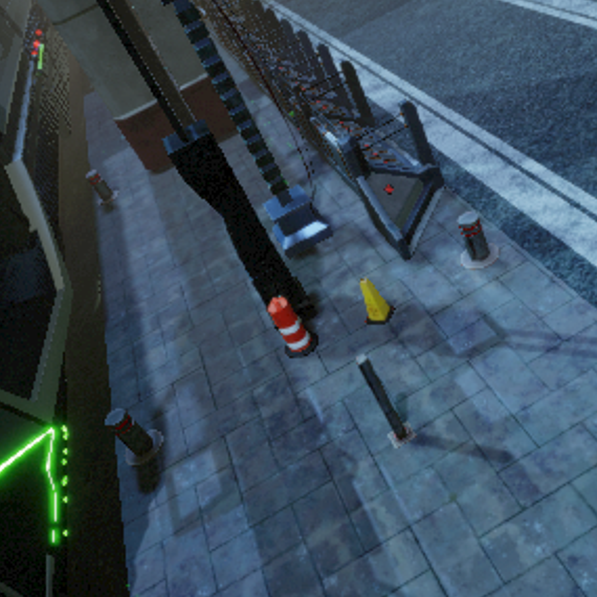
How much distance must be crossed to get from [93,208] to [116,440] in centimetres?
784

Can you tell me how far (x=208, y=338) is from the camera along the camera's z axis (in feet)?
28.0

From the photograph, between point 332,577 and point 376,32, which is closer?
point 332,577

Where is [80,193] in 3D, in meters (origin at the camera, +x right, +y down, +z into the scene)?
(-5.00, -2.48, 16.56)

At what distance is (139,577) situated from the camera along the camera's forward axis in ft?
20.5

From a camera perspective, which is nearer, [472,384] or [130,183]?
[472,384]

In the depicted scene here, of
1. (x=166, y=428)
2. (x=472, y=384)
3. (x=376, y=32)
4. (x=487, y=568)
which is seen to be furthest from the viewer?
(x=376, y=32)

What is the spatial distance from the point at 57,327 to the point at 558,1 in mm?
10110

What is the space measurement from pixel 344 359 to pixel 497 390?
1.79 meters

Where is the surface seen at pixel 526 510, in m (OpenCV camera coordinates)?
(1.79, 1.64, 5.03)

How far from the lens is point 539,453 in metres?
5.33

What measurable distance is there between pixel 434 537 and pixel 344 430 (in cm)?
151

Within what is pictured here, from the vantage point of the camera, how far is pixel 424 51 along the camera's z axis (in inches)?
492

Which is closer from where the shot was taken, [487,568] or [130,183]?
[487,568]

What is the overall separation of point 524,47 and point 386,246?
5.17 metres

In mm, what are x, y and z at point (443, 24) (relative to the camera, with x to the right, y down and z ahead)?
(2953, -5510, 13129)

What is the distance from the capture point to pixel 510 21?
39.1 feet

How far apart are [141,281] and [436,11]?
8.53m

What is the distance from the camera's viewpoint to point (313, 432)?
6609 mm

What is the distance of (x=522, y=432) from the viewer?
18.2 feet

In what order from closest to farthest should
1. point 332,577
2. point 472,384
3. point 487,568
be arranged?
point 487,568
point 332,577
point 472,384

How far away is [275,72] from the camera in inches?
437

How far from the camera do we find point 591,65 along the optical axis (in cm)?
955
